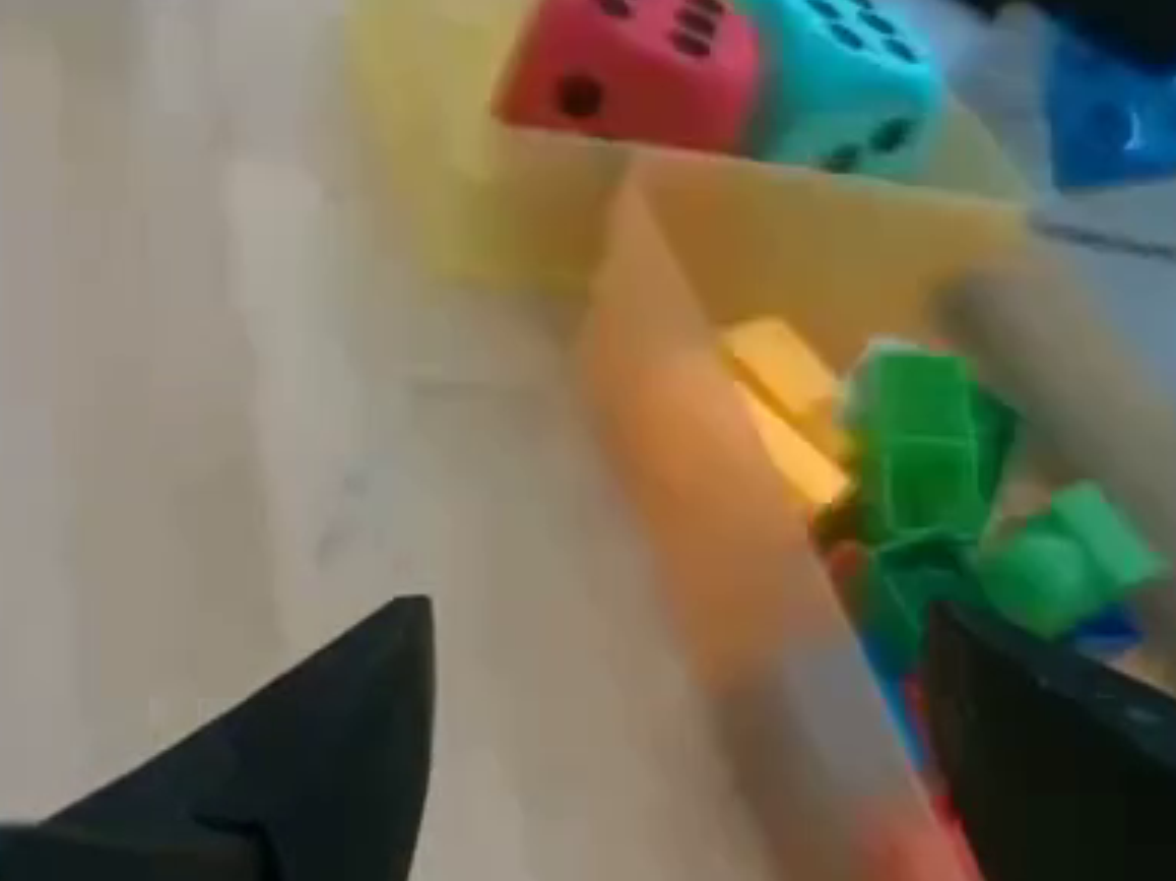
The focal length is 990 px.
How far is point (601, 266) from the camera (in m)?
0.32
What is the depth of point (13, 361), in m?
0.24
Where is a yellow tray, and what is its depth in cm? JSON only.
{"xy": [504, 190], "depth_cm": 31.0}
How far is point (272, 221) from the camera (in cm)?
30.5
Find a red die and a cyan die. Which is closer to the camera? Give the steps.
Red die: pixel (632, 68), depth: about 31.5 cm
Cyan die: pixel (848, 99), depth: about 34.7 cm
Comparison: 31.5 < 34.7
Closer to the camera: red die
